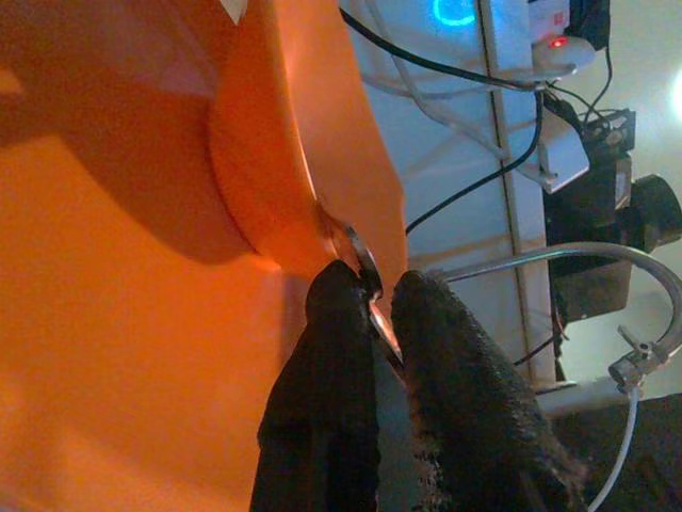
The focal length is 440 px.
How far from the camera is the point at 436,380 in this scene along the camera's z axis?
66mm

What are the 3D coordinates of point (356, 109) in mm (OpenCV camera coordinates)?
(8, -96, 277)

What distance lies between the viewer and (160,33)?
14.8 centimetres

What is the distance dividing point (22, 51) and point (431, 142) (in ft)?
1.451

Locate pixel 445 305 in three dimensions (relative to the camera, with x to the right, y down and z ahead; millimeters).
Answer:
(19, 9, 78)

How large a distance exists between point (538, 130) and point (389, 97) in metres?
0.166

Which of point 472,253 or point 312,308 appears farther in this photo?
point 472,253

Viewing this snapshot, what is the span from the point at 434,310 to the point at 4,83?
0.345ft

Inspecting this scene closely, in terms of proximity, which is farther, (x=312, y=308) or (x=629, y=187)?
(x=629, y=187)

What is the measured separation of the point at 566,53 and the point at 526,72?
5.4 centimetres

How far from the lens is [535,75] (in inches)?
17.57

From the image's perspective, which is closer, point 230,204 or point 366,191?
point 230,204

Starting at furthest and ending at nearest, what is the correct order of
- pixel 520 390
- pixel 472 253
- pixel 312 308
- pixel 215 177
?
pixel 472 253
pixel 215 177
pixel 312 308
pixel 520 390

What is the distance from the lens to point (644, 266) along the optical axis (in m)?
0.484

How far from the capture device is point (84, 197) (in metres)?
0.110

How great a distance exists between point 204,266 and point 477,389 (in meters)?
0.112

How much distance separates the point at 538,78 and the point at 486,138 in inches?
3.13

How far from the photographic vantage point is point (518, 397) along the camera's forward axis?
62mm

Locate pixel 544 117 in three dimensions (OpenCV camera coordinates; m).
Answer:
(0.227, -0.159, 0.483)

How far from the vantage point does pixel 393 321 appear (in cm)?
8.5

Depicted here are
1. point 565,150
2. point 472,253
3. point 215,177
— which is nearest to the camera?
point 215,177

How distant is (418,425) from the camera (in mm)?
64

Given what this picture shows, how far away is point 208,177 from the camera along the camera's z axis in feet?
0.526
